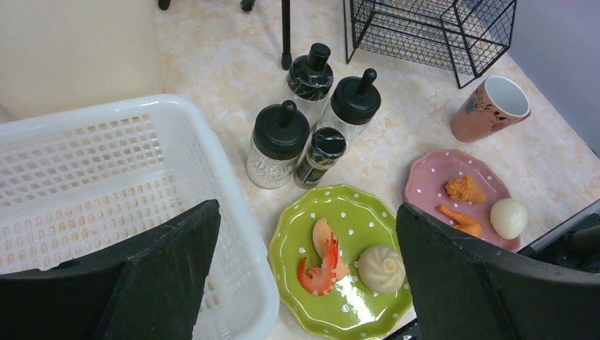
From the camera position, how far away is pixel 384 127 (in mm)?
523

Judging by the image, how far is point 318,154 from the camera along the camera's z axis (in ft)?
1.14

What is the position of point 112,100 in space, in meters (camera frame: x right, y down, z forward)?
(-0.233, -0.083, 0.366)

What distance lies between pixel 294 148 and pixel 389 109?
10.93 inches

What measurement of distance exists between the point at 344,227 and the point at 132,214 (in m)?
0.27

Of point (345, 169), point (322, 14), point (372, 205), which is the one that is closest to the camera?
point (372, 205)

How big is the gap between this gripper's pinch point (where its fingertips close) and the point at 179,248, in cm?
6.3

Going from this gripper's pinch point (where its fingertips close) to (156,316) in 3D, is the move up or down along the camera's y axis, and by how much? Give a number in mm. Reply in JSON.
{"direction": "down", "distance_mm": 23}

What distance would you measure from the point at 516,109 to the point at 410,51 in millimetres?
238

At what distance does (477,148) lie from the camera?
556 millimetres

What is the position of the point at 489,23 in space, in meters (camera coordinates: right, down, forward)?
(0.472, -0.374, 0.771)

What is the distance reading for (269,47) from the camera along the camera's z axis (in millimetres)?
541

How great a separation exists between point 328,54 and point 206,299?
0.31m

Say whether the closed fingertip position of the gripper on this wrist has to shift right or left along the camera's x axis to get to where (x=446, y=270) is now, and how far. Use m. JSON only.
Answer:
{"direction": "right", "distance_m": 0.045}

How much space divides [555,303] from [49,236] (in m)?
0.43

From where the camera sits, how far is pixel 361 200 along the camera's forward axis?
43.2 cm

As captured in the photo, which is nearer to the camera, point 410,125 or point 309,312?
point 309,312

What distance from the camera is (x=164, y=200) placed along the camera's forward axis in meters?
0.38

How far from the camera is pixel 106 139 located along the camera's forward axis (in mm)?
319

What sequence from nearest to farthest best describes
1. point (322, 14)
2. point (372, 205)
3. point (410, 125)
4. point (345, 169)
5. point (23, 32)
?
point (23, 32) < point (372, 205) < point (345, 169) < point (410, 125) < point (322, 14)

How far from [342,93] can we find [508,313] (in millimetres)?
341

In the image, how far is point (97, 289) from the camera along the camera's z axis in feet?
0.21

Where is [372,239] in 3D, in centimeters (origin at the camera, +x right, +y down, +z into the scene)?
(9.2, 9.5, 41.6)

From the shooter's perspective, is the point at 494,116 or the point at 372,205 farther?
the point at 494,116

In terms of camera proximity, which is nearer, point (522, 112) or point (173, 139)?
point (173, 139)

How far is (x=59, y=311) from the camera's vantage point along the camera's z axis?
0.177 ft

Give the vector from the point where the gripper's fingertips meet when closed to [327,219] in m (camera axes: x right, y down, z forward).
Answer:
(0.030, 0.048, 0.263)
